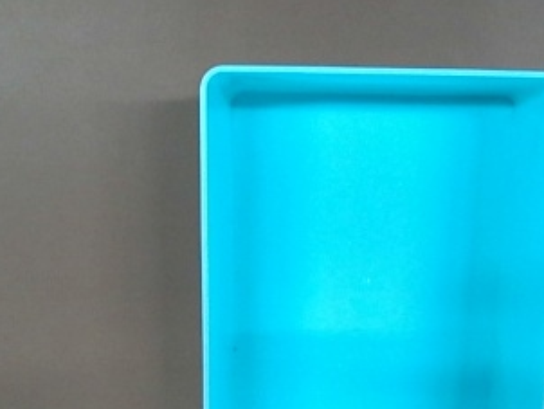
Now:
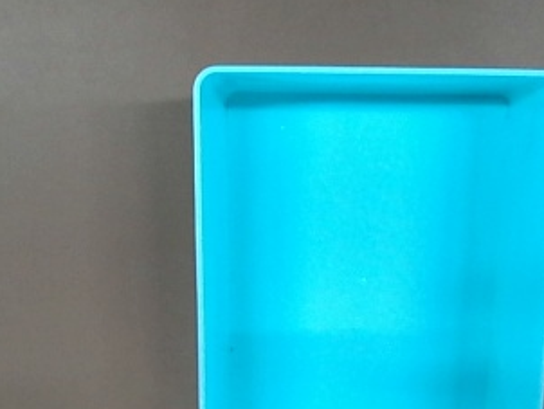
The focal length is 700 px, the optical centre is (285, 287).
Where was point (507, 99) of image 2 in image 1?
[512, 101]
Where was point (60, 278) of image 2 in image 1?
[64, 277]
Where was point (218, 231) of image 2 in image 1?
[223, 231]
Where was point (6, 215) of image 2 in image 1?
[10, 213]
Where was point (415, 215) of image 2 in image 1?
[419, 216]
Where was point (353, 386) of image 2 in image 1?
[357, 386]
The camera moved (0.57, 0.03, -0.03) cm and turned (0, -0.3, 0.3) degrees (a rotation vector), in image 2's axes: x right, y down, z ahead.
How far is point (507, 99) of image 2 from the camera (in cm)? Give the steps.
Match in image 1: (512, 101)
Lens distortion: small
Without the rotation = (512, 101) rotated by (0, 0.3, -0.3) degrees = (515, 99)
Parallax in x = 515 - 507 = 8 px, too small to triangulate
Estimated depth ≈ 50.7 cm
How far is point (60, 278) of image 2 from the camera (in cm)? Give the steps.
Match in image 1: (64, 277)
Lens distortion: small
Without the rotation = (64, 277) rotated by (0, 0.3, -0.3) degrees = (68, 278)
Parallax in x = 68 - 60 = 8 px, too small to triangulate
Estimated depth ≈ 55.6 cm
